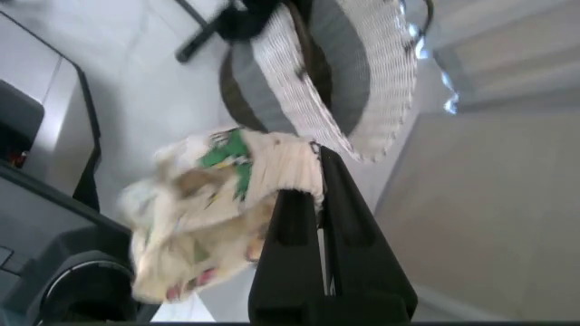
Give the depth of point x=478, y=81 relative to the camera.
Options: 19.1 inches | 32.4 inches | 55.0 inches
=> 55.0 inches
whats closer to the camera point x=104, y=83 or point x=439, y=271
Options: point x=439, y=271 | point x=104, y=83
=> point x=104, y=83
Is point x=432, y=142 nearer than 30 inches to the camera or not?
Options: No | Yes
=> No
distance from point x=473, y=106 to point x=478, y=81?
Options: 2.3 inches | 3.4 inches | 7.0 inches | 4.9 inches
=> 4.9 inches
